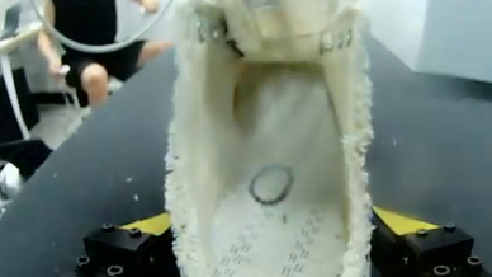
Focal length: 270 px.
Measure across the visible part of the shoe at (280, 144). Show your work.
Real size ≈ 7.2 cm
Edges: (167, 146), (369, 144)
Apparent size = √((369 − 167)² + (146 − 144)²) = 202 px
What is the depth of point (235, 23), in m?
0.151
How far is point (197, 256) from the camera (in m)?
0.070
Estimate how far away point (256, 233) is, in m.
0.112
